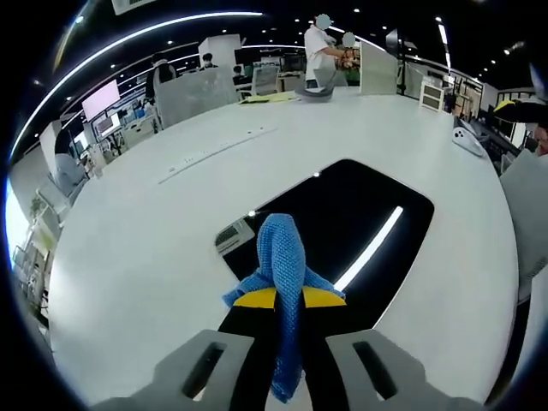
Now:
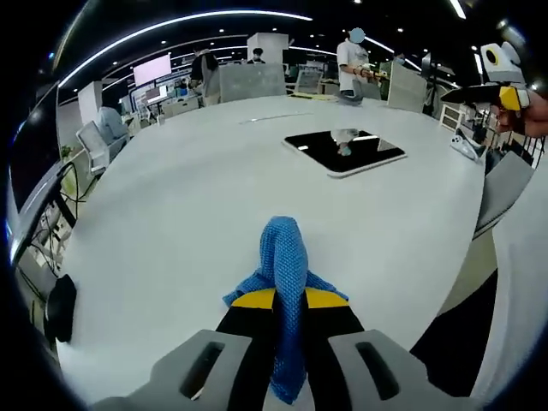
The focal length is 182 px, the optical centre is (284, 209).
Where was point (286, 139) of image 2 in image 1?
[220, 239]
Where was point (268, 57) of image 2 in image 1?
[220, 61]
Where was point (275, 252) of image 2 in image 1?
moved
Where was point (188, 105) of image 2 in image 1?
[142, 131]
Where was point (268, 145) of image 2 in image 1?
[191, 259]
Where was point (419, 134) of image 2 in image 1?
[420, 135]
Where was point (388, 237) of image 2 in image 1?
out of view
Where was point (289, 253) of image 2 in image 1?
moved
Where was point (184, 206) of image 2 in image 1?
out of view
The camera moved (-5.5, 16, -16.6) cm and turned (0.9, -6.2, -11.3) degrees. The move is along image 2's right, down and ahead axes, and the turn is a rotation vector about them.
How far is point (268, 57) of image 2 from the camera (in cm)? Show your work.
In image 1: (220, 61)
Lens distortion: too large to triangulate
Depth ≈ 382.6 cm
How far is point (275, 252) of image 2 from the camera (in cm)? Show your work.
In image 1: it moved, so can't triangulate
Depth ≈ 12.4 cm
